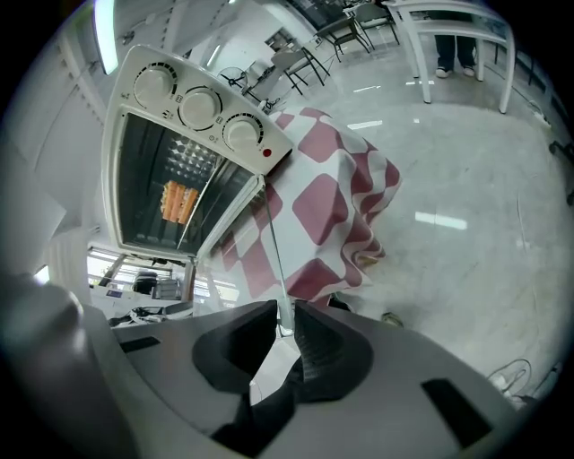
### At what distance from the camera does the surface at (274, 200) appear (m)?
0.22 metres

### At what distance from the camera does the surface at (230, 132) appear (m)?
0.13 metres

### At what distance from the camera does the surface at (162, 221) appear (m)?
0.32 metres

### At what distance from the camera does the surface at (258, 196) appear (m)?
0.25 metres

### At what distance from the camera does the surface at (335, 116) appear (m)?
1.13 metres

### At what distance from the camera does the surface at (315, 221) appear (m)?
0.16 metres

